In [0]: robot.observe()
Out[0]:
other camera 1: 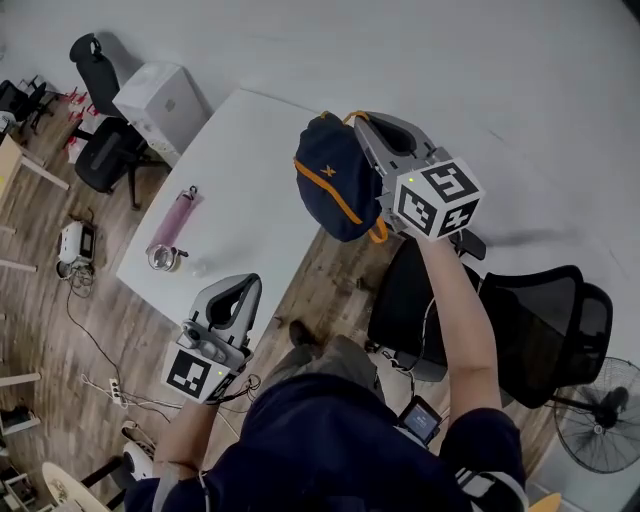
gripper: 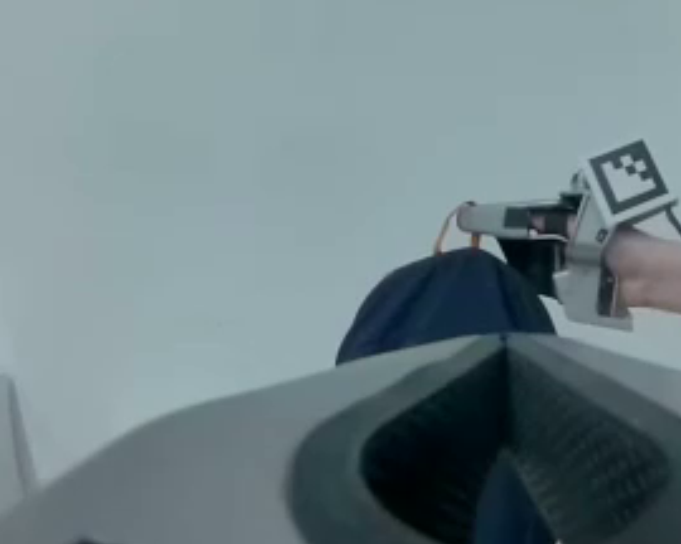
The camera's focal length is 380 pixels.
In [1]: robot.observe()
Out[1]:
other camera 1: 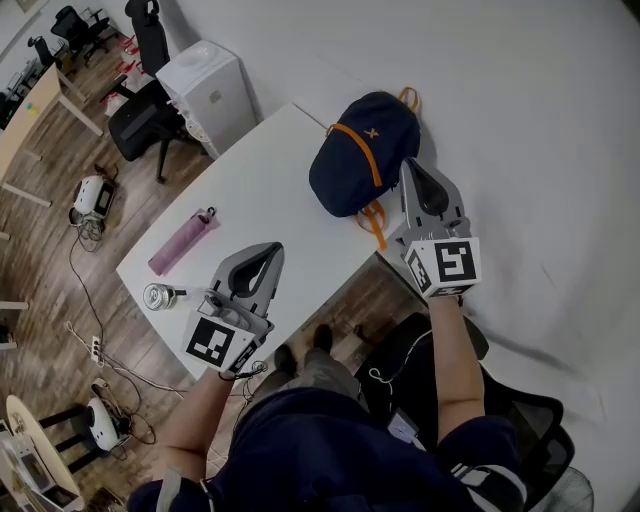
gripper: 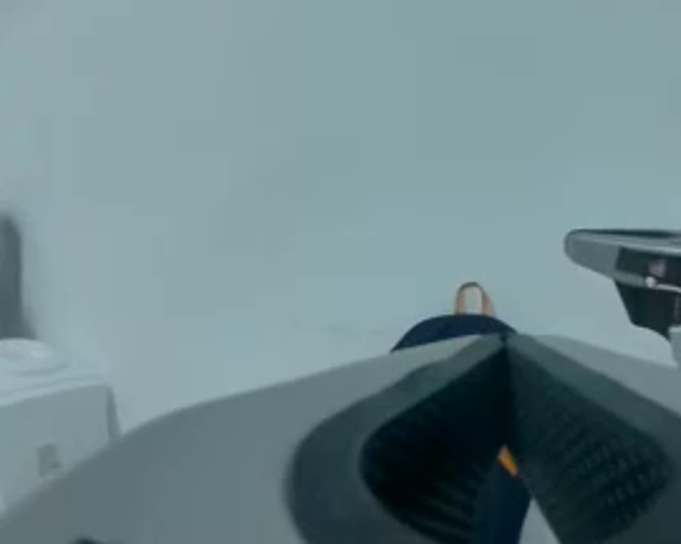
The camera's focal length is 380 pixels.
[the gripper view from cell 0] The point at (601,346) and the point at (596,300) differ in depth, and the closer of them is the point at (596,300).
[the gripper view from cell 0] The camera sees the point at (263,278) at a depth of 0.783 m.
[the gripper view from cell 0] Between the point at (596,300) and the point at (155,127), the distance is 0.874 m.
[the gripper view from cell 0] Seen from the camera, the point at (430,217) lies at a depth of 0.727 m.
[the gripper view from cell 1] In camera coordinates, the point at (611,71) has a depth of 0.394 m.
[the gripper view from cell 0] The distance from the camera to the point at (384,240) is 0.743 m.
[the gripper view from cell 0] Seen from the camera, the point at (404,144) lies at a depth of 0.726 m.
